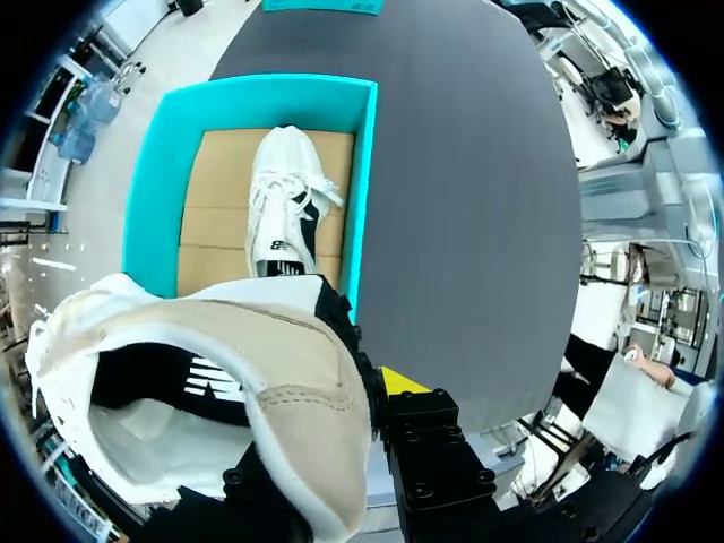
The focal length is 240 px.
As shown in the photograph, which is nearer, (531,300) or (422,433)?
(422,433)

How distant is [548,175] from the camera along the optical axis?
1.384 ft

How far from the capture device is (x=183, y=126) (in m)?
0.240

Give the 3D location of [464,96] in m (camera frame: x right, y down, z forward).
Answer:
(0.226, -0.392, 0.371)

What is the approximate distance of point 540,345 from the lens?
0.463 metres

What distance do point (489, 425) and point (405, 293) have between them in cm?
44.7

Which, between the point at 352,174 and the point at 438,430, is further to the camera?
the point at 352,174

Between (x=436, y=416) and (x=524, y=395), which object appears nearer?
(x=436, y=416)

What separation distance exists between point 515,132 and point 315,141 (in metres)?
0.458

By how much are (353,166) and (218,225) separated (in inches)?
9.04

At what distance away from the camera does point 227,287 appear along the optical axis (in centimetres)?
11.1

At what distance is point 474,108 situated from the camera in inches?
14.84

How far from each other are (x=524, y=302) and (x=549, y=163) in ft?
1.226

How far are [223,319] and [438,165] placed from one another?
1.356 feet

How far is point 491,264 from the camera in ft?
1.348

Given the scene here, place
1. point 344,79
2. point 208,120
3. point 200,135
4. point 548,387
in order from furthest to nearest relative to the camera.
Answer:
point 548,387, point 200,135, point 208,120, point 344,79

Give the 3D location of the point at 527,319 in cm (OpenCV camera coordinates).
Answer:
(38.2, 9.6, 44.3)

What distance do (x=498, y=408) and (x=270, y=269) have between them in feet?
1.961

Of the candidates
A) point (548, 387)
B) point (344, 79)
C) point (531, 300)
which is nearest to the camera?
point (344, 79)

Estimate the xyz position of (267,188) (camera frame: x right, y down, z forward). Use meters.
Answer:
(-0.107, -0.103, 0.248)

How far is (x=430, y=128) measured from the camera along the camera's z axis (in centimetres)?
36.7

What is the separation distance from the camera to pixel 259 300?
104mm

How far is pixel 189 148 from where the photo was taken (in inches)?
10.96
